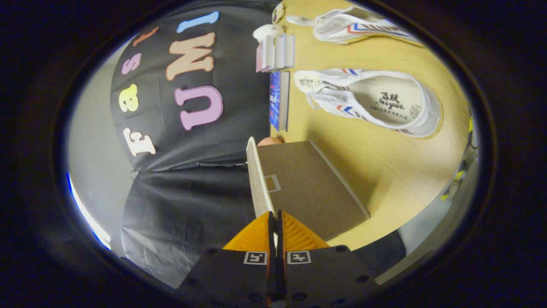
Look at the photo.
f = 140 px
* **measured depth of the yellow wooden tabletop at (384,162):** 0.17 m
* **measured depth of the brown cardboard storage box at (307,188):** 0.22 m
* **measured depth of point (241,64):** 0.62 m
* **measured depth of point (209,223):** 0.63 m
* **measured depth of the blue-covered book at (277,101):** 0.50 m
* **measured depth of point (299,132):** 0.45 m
